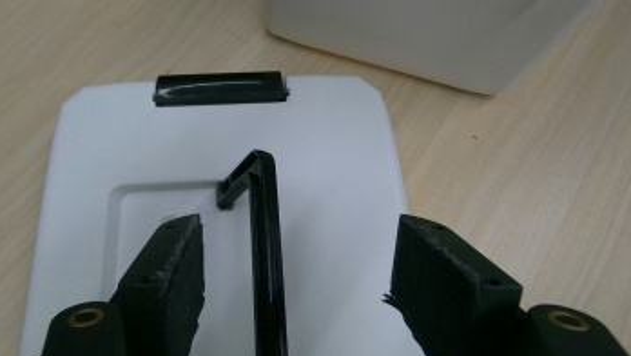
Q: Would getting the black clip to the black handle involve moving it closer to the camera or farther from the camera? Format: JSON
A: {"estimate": "closer"}
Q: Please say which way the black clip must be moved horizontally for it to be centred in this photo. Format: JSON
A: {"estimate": "right"}
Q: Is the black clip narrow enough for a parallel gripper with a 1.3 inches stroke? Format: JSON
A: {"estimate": true}
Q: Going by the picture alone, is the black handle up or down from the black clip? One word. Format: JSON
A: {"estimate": "down"}
